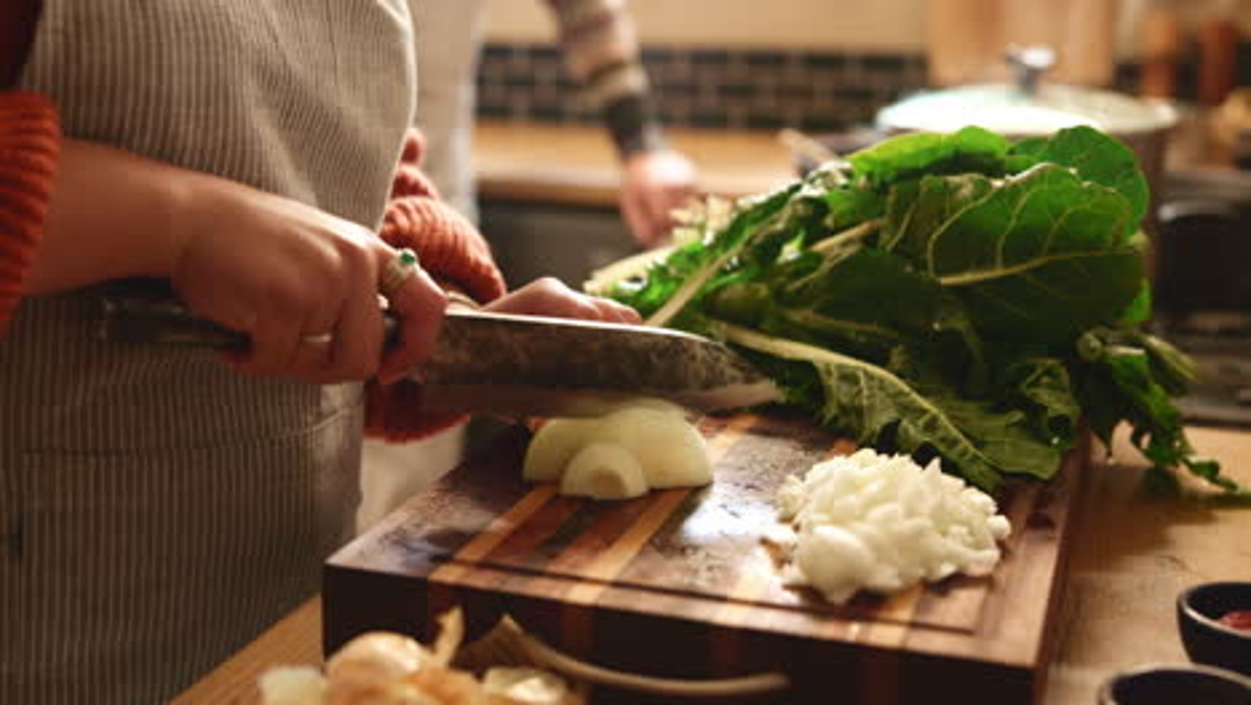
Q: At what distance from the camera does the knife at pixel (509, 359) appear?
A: 48.5 in
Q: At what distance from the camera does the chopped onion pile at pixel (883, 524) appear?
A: 43.6 in
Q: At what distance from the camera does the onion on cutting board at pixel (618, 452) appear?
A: 48.4 in
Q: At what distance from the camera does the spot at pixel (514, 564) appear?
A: 45.0 in
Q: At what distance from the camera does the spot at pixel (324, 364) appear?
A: 47.5 in
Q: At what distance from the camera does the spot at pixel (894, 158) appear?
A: 55.6 in
